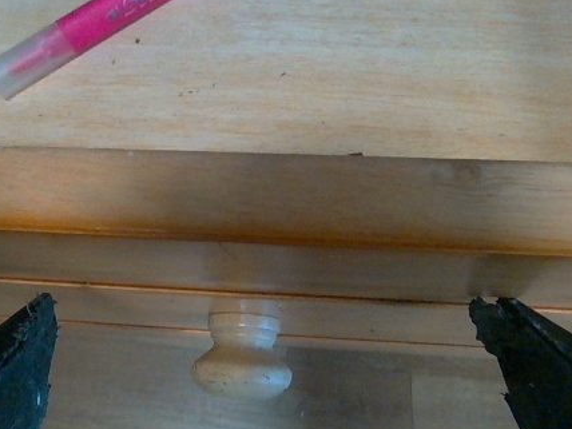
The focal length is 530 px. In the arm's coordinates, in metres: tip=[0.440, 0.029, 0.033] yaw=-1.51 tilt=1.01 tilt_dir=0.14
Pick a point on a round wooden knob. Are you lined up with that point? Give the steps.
Round wooden knob: pixel (242, 353)
Where the gripper would land if lowered vertically: (261, 306)
Offset right in the image ≈ -0.005 m
Offset up in the image ≈ -0.004 m
Image right, in the arm's axes = (cos(yaw), sin(yaw)) = (cos(-1.51), sin(-1.51)) = (0.061, -0.998)
Image up, in the arm's axes = (-sin(yaw), cos(yaw)) = (0.998, 0.061)
Move = offset right * image right + offset up * image up = -0.005 * (0.061, -0.998) + (-0.004) * (0.998, 0.061) = (-0.004, 0.005) m
Target = tip + move = (0.440, 0.029) + (-0.004, 0.005) = (0.436, 0.034) m
Length of the move = sqrt((-0.004)^2 + 0.005^2) = 0.006 m
Lined up (within 0.02 m)? 0.006 < 0.02, so yes
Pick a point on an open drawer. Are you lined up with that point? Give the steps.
Open drawer: pixel (194, 195)
Where the gripper would land if lowered vertically: (261, 306)
Offset right in the image ≈ -0.008 m
Offset up in the image ≈ 0.009 m
Image right, in the arm's axes = (cos(yaw), sin(yaw)) = (cos(-1.51), sin(-1.51)) = (0.061, -0.998)
Image up, in the arm's axes = (-sin(yaw), cos(yaw)) = (0.998, 0.061)
Move = offset right * image right + offset up * image up = -0.008 * (0.061, -0.998) + 0.009 * (0.998, 0.061) = (0.008, 0.009) m
Target = tip + move = (0.440, 0.029) + (0.008, 0.009) = (0.448, 0.038) m
Length of the move = sqrt(0.008^2 + 0.009^2) = 0.012 m
Lined up (within 0.02 m)? 0.012 < 0.02, so yes
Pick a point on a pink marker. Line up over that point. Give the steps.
Pink marker: pixel (127, 0)
Where the gripper would land if lowered vertically: (261, 306)
Offset right in the image ≈ -0.053 m
Offset up in the image ≈ 0.138 m
Image right, in the arm's axes = (cos(yaw), sin(yaw)) = (cos(-1.51), sin(-1.51)) = (0.061, -0.998)
Image up, in the arm's axes = (-sin(yaw), cos(yaw)) = (0.998, 0.061)
Move = offset right * image right + offset up * image up = -0.053 * (0.061, -0.998) + 0.138 * (0.998, 0.061) = (0.134, 0.061) m
Target = tip + move = (0.440, 0.029) + (0.134, 0.061) = (0.574, 0.090) m
Length of the move = sqrt(0.134^2 + 0.061^2) = 0.147 m
Already lined up (within 0.02 m)? 0.147 >= 0.02, so no
